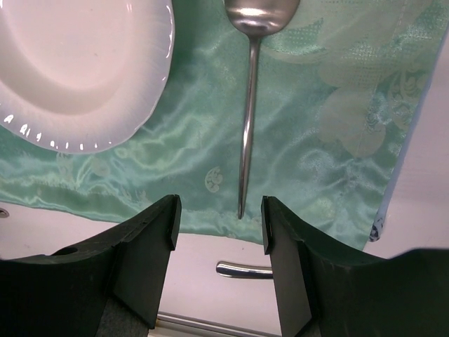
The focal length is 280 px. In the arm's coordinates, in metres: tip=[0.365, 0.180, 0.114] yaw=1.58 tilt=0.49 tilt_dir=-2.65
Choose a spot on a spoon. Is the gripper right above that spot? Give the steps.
Spoon: pixel (247, 133)
Going straight down, the gripper lands at: (251, 144)
Gap right in the image: about -0.004 m
Gap up in the image: about 0.009 m
Image right, in the arm's axes = (cos(yaw), sin(yaw)) = (cos(1.58), sin(1.58)) = (-0.009, 1.000)
Image up, in the arm's axes = (-sin(yaw), cos(yaw)) = (-1.000, -0.009)
Move = gap right * image right + gap up * image up = -0.004 * (-0.009, 1.000) + 0.009 * (-1.000, -0.009) = (-0.009, -0.004) m
Goal = tip + move = (0.365, 0.180) + (-0.009, -0.004) = (0.356, 0.176) m
Distance to move = sqrt((-0.009)^2 + (-0.004)^2) = 0.010 m
Lined up (within 0.02 m)? 0.010 < 0.02, so yes
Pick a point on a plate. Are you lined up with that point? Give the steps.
Plate: pixel (77, 63)
Going straight down, the gripper lands at: (251, 144)
Gap right in the image: about -0.144 m
Gap up in the image: about 0.061 m
Image right, in the arm's axes = (cos(yaw), sin(yaw)) = (cos(1.58), sin(1.58)) = (-0.009, 1.000)
Image up, in the arm's axes = (-sin(yaw), cos(yaw)) = (-1.000, -0.009)
Move = gap right * image right + gap up * image up = -0.144 * (-0.009, 1.000) + 0.061 * (-1.000, -0.009) = (-0.060, -0.145) m
Goal = tip + move = (0.365, 0.180) + (-0.060, -0.145) = (0.305, 0.035) m
Distance to move = sqrt((-0.060)^2 + (-0.145)^2) = 0.157 m
Lined up (within 0.02 m)? 0.157 >= 0.02, so no
